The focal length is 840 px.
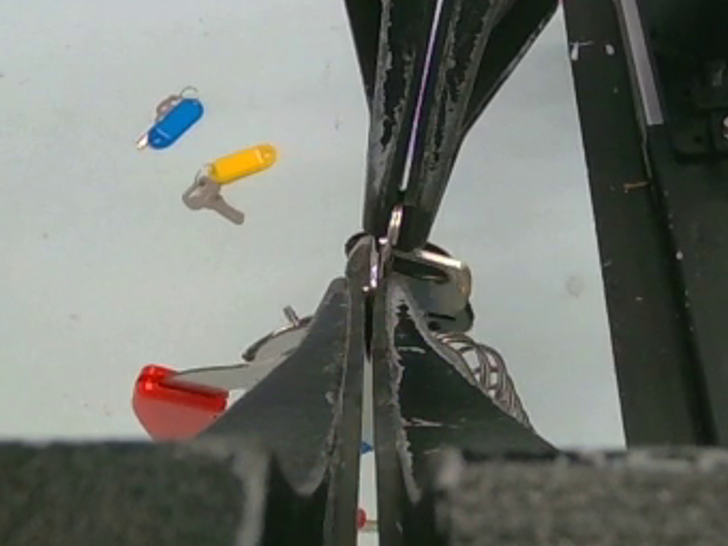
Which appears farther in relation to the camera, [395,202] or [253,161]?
[253,161]

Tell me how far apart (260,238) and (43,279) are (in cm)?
15.0

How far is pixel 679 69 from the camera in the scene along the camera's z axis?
0.524m

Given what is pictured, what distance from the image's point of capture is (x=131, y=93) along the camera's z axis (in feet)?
2.118

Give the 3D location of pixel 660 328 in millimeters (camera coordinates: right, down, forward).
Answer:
(160, 29, 451)

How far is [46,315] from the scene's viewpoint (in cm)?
54.1

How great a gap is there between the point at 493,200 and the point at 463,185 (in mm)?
23

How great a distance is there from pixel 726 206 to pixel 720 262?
0.038m

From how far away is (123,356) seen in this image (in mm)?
511

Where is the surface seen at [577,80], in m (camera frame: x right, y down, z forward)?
(0.146, -0.132, 0.563)

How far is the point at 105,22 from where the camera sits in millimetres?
704

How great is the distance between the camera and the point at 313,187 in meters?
0.553

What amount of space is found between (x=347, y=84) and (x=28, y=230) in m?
0.248

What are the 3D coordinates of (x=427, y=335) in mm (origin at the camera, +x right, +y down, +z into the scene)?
(9, 8, 118)

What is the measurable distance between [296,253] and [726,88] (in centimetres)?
28.7

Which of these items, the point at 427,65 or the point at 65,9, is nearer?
the point at 427,65

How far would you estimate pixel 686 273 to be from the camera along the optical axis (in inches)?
17.98

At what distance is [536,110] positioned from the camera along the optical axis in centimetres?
55.1

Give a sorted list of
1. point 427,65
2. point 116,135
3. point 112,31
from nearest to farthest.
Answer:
point 427,65 → point 116,135 → point 112,31

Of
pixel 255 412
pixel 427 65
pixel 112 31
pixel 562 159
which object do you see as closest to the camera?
pixel 255 412

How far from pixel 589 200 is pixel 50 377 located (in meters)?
0.344

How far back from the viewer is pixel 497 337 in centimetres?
46.4
